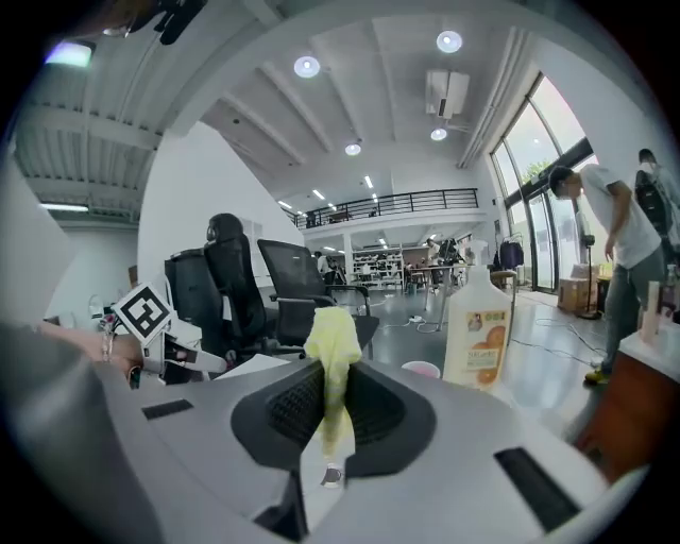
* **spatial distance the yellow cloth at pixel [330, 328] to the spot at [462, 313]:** 23.2 cm
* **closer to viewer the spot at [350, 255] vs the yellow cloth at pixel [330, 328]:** the yellow cloth at pixel [330, 328]
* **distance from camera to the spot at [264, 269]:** 291.0 cm
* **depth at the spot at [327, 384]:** 9.1 cm
